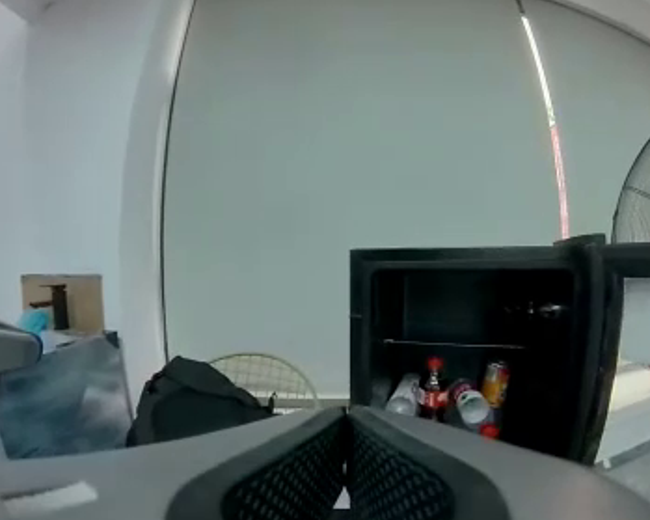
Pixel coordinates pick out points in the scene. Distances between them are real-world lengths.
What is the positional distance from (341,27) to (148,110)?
2.978ft

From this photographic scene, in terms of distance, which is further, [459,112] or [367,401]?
[459,112]

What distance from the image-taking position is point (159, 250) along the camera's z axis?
1124 mm

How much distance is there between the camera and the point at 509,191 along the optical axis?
0.99 metres

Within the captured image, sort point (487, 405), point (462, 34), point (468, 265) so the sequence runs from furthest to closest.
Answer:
point (462, 34)
point (487, 405)
point (468, 265)

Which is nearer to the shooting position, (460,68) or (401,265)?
(401,265)

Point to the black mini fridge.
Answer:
[475, 343]

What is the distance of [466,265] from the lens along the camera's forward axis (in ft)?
1.26

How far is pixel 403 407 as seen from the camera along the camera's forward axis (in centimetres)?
54.1

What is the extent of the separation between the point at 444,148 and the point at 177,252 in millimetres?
1166

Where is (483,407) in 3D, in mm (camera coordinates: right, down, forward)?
(338, 319, 508)

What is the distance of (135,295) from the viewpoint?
99.3 cm

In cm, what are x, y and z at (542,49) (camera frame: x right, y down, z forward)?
(105.0, -105.9, 96.6)

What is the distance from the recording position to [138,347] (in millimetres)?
986

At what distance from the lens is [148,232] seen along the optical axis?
3.545 ft

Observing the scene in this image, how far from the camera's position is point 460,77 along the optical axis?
1007 millimetres

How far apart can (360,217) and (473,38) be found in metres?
1.02

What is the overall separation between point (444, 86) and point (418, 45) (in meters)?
0.23

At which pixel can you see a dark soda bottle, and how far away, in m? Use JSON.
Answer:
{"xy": [434, 386], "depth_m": 0.501}
